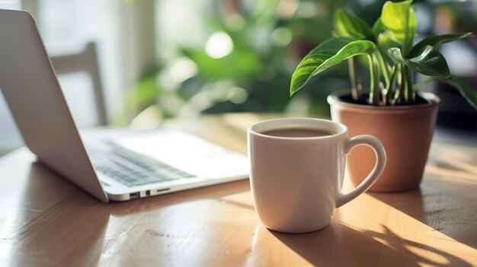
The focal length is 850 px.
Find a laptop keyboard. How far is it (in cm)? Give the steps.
Position in the image: (133, 166)
Opposite edges: (91, 157), (194, 176)
Size in the image = sqrt((194 - 91)**2 + (176 - 157)**2) = 105 px
Real size ~ 12.0 cm
Depth = focal length * real size / size in the image = 850 * 12.0 / 105 = 97.1 cm
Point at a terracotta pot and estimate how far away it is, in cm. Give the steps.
Position in the image: (392, 135)
Opposite edges: (328, 100), (425, 162)
Size in the image = sqrt((425 - 328)**2 + (162 - 100)**2) = 115 px
Real size ~ 12.0 cm
Depth = focal length * real size / size in the image = 850 * 12.0 / 115 = 88.7 cm
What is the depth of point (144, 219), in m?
0.819
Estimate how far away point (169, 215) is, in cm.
83.0
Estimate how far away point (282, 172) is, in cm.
75.7
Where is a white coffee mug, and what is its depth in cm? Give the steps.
Position in the image: (304, 173)
Opposite edges: (252, 194), (380, 142)
Size in the image = sqrt((380 - 252)**2 + (194 - 142)**2) = 138 px
Real size ~ 12.5 cm
Depth = focal length * real size / size in the image = 850 * 12.5 / 138 = 77.0 cm
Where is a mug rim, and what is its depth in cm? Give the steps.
Position in the image: (302, 119)
Opposite edges: (248, 128), (347, 128)
Size in the image = 347 - 248 = 99 px
Real size ~ 9.2 cm
Depth = focal length * real size / size in the image = 850 * 9.2 / 99 = 79.0 cm
